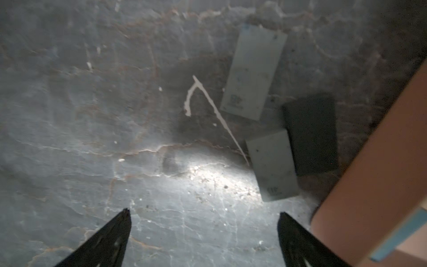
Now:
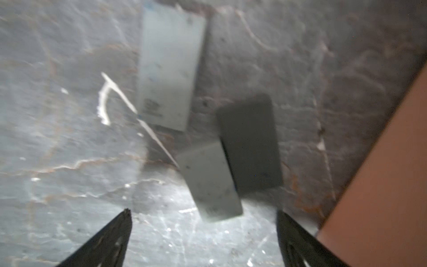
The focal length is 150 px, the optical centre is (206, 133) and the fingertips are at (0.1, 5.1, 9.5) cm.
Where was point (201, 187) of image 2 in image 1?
[266, 168]
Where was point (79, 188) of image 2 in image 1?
[155, 169]
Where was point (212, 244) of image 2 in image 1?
[263, 225]
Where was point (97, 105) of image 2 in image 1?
[185, 100]
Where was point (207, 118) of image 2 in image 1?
[273, 112]
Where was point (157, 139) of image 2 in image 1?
[228, 128]
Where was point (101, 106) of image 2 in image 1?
[187, 101]
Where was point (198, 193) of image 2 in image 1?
[263, 173]
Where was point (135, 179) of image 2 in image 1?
[204, 162]
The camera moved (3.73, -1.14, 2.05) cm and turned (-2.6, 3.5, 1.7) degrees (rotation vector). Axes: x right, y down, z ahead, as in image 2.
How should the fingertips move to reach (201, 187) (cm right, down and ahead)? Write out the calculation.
Match in image 1: (266, 168)
Lens distortion: small
Corrected for the turn = (266, 168) rotated by (2.6, -3.5, -1.7) degrees = (256, 159)
Disparity in x = 256 - 201 = 55 px
Pixels from centre = 256 - 206 = 50 px
Depth = (focal length * move right - pixels from centre * move ahead) / disparity = (150 * 3.73 - 50 * 2.05) / 55 = (559.5 - 102.5) / 55 = 457 / 55 = 8.3 cm
Right of the camera ≈ -0.3 cm
Down from the camera ≈ 2.8 cm
Offset = (right, down, depth) - fingertips = (-0.3, 2.8, 8.3) - (0.1, 5.1, 9.5) = (-0.4, -2.3, -1.2) cm
Between the fingers? no
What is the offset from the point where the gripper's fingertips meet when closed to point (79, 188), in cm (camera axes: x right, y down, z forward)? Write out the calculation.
Match in image 1: (155, 169)
Lens distortion: small
Corrected for the turn = (155, 169) rotated by (2.6, -3.5, -1.7) degrees = (146, 164)
Disparity in x = 146 - 79 = 67 px
Pixels from centre = 146 - 206 = -60 px
Depth = (focal length * move right - pixels from centre * move ahead) / disparity = (150 * 3.73 - (-60) * 2.05) / 67 = (559.5 - (-123)) / 67 = 682.5 / 67 = 10.2 cm
Right of the camera ≈ -8.6 cm
Down from the camera ≈ 3.5 cm
Offset = (right, down, depth) - fingertips = (-8.6, 3.5, 10.2) - (0.1, 5.1, 9.5) = (-8.7, -1.6, 0.7) cm
Between the fingers? no
